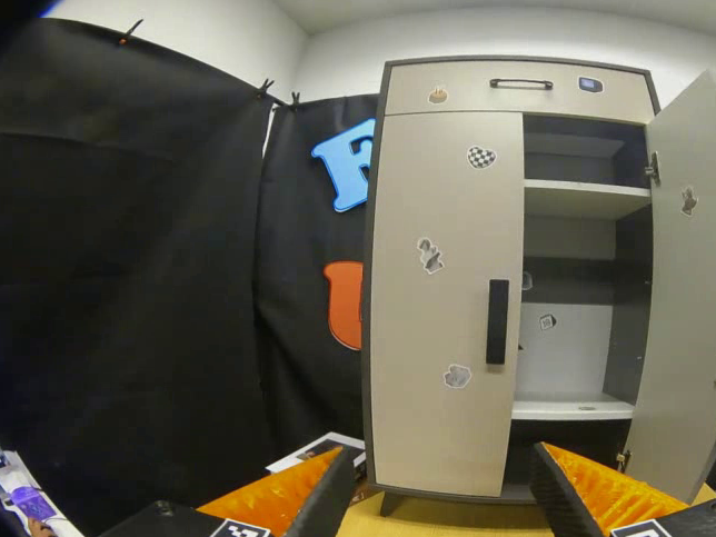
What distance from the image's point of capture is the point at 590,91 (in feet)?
1.535

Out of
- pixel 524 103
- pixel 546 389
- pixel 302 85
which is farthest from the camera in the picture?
pixel 302 85

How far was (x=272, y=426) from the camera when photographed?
3.832 ft

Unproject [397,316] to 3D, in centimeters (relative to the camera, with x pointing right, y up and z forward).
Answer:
(6.3, -8.8, 57.2)

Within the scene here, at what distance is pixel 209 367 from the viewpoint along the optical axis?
985 millimetres

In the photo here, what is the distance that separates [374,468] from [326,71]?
1.915 meters

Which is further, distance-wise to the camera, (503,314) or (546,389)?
(546,389)

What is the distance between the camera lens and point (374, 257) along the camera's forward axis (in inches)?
23.06

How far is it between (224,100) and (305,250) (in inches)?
25.82

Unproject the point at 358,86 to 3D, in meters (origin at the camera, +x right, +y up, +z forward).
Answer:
(-0.056, 0.996, 1.523)

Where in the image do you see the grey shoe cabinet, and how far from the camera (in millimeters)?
(513, 93), 523 millimeters

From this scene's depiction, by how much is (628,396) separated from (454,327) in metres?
0.401

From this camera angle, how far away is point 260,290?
1.193 m

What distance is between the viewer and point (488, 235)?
1.726 ft

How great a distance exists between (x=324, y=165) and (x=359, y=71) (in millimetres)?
807

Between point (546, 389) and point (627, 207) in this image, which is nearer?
point (627, 207)

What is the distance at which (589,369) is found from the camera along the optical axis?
68.3cm

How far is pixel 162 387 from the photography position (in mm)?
848

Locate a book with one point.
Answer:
(318,447)

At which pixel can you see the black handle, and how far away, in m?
[498, 321], 0.494 m
